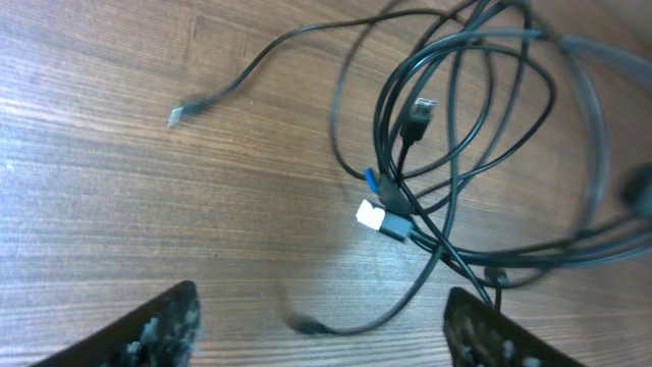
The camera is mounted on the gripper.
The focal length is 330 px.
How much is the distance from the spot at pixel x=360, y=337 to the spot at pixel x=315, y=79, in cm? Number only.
22.2
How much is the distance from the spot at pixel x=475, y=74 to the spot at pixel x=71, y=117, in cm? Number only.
38.4
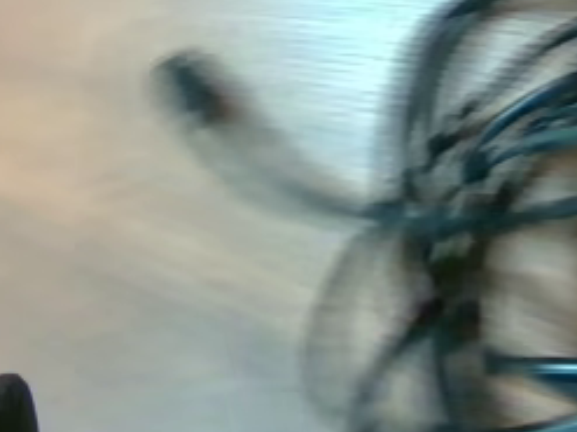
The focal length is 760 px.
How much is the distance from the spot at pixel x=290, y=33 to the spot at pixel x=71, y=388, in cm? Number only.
14.9
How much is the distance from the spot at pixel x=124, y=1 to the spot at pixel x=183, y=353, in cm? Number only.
12.2
